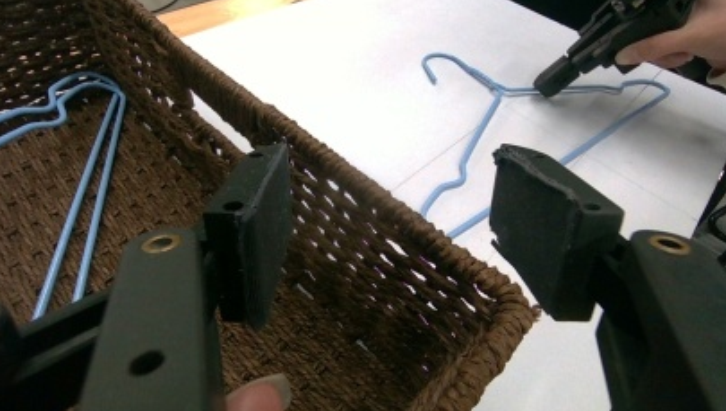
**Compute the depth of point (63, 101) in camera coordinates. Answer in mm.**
300 mm.

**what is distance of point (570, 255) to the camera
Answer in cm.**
8 cm.

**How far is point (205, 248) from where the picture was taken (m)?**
0.08 m.

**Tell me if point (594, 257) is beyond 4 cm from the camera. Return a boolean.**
True

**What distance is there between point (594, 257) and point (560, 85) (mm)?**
385 mm.

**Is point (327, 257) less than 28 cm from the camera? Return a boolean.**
True

